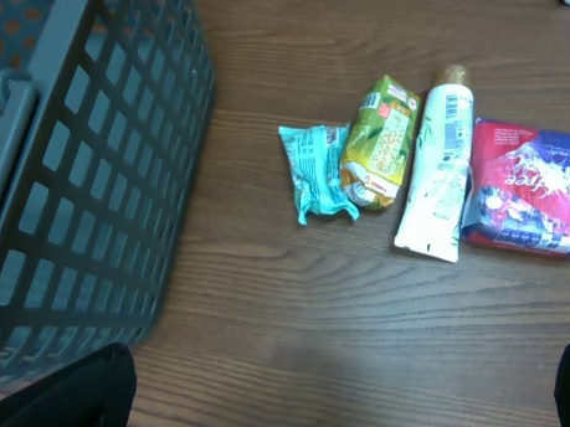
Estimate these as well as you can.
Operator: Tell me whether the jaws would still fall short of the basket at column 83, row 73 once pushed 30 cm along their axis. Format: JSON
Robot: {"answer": false}
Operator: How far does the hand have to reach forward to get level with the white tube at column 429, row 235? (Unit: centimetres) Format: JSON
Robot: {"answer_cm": 29.4}
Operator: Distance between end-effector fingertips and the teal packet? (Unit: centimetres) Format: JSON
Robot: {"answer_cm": 37.0}
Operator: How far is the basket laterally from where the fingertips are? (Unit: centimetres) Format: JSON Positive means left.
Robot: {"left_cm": 14.3}
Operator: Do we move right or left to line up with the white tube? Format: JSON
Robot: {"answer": "right"}
